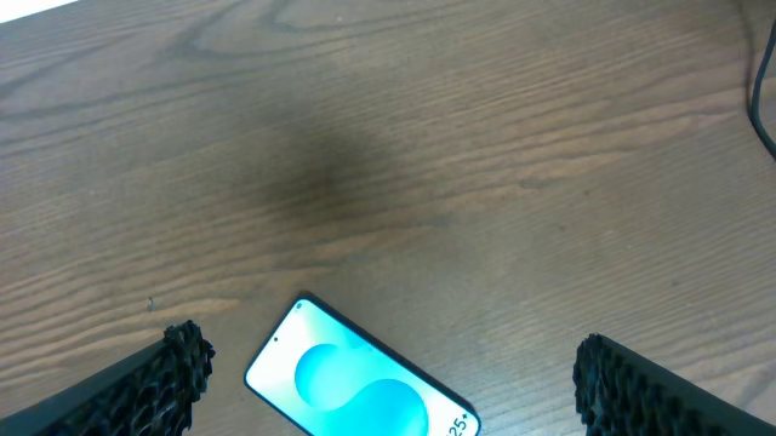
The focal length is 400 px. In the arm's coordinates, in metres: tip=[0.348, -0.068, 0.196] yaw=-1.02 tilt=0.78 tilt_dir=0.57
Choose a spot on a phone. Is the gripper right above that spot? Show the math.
Phone: at (365, 382)
Where the gripper would land: (394, 354)
Offset right in the picture: about -0.021 m
Offset up in the picture: about -0.019 m
Picture right, in the arm's axes = (cos(yaw), sin(yaw)) = (cos(-1.02), sin(-1.02)) = (0.523, -0.852)
Picture up, in the arm's axes = (-sin(yaw), cos(yaw)) = (0.852, 0.523)
Move = offset right * picture right + offset up * picture up = -0.021 * (0.523, -0.852) + (-0.019) * (0.852, 0.523) = (-0.027, 0.008) m
Goal = tip + move = (0.348, -0.068) + (-0.027, 0.008) = (0.321, -0.060) m
Distance to move = sqrt((-0.027)^2 + 0.008^2) = 0.028 m
Lined up (within 0.02 m)? 0.028 >= 0.02, so no
